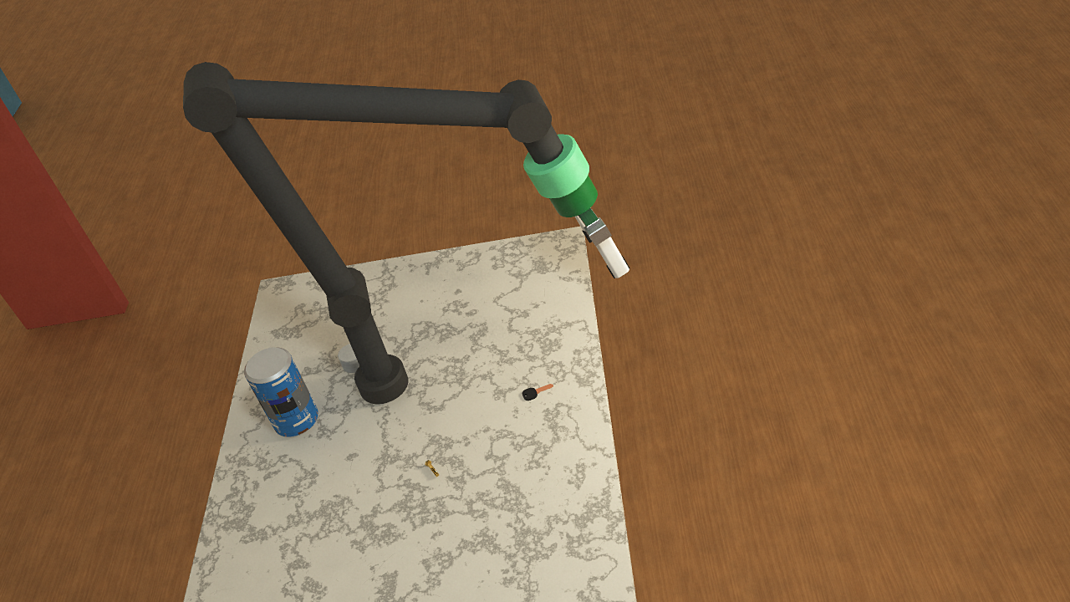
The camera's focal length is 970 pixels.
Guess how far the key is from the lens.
4.4 feet
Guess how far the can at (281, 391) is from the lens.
4.3 feet
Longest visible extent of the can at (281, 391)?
0.4 feet
